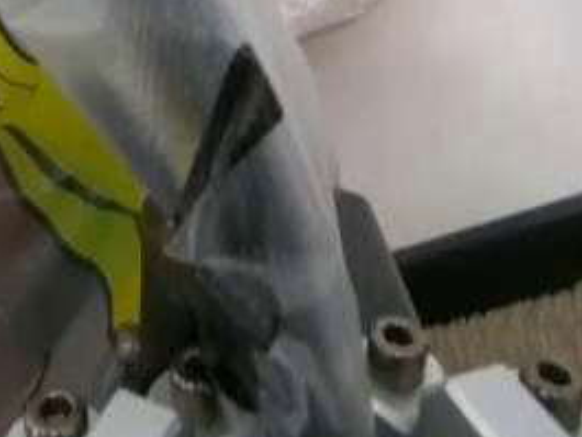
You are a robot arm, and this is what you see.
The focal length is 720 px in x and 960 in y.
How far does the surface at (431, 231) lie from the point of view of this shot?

470 millimetres

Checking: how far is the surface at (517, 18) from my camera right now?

412 millimetres

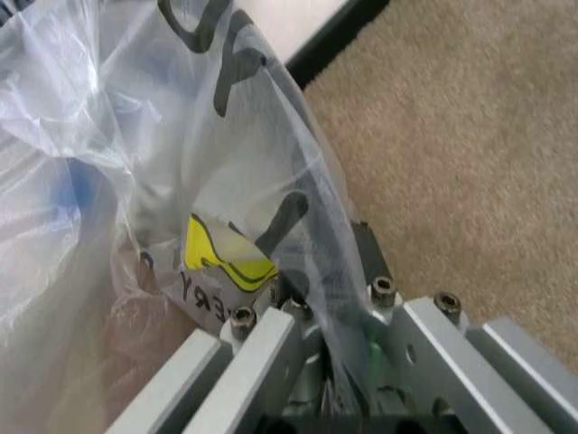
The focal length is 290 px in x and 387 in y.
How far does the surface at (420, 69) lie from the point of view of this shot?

390 millimetres

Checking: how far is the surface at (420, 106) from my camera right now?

379 millimetres

